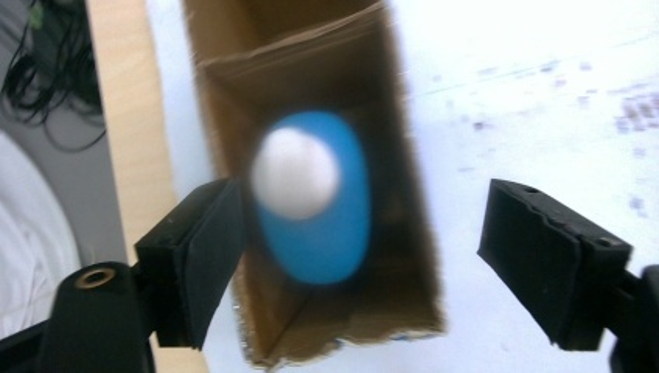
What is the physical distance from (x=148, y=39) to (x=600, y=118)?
17.75 inches

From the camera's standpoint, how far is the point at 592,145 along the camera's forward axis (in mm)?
285

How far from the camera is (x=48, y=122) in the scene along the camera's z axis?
1137 mm

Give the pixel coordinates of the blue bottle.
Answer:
(314, 199)

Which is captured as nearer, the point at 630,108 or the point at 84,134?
the point at 630,108

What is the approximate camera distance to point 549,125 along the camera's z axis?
0.291 m

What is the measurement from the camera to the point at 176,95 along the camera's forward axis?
354 millimetres

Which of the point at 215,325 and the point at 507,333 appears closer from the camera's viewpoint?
the point at 507,333

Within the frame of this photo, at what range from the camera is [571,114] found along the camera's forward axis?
28.9 cm

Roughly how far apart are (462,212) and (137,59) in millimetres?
376

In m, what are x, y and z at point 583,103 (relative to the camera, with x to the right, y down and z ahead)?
(0.221, -0.071, 0.288)

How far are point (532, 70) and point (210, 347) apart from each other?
1.294 ft

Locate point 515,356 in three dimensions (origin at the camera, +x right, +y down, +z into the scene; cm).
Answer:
(16.1, 14.7, 28.7)

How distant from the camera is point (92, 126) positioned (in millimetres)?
1106

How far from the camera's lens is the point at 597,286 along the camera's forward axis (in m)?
0.066

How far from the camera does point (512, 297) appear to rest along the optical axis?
29.0 centimetres

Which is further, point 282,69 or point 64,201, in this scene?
point 64,201

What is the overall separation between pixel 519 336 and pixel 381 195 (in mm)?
170
